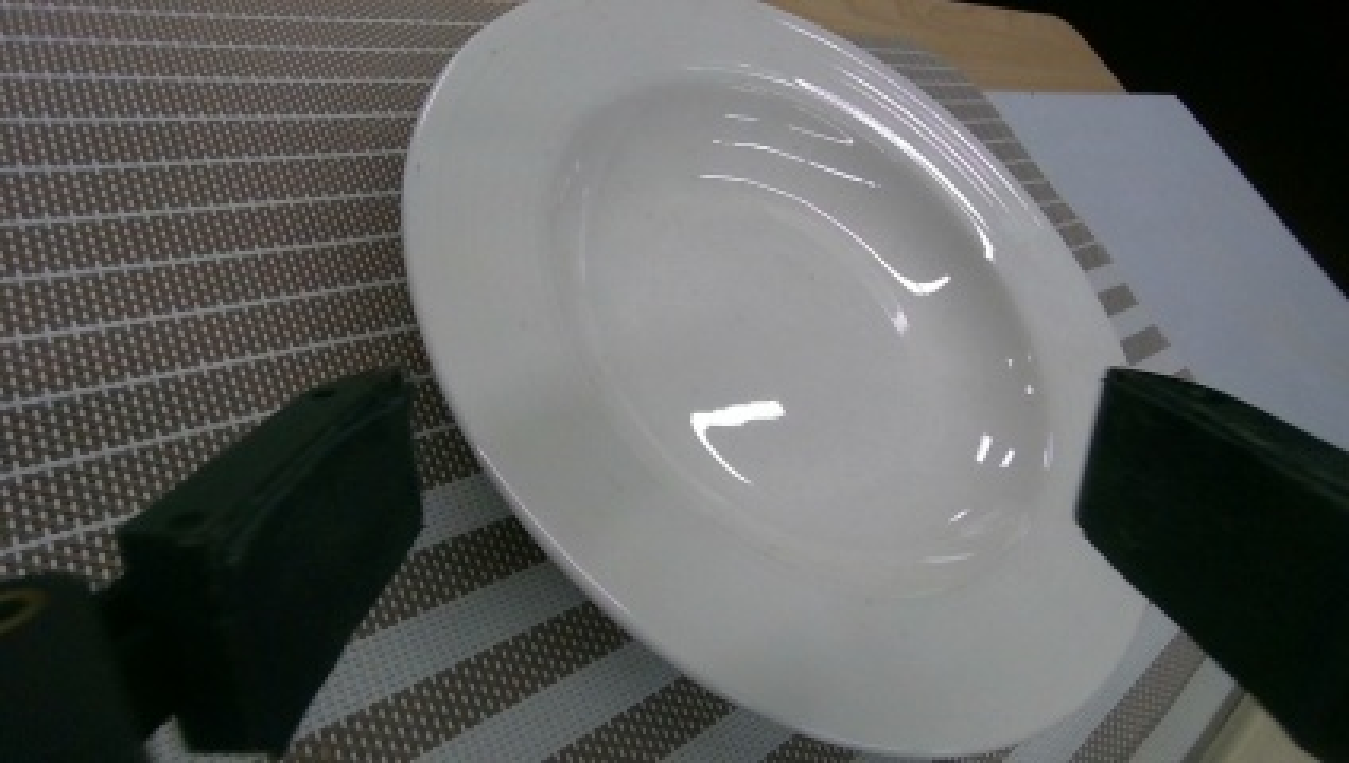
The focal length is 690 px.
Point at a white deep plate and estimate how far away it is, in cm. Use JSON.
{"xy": [771, 338], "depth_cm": 19.8}
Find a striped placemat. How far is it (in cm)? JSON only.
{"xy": [208, 119], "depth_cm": 16.2}
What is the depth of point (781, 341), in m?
0.199
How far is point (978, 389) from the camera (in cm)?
21.4
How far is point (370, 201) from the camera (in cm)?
17.0
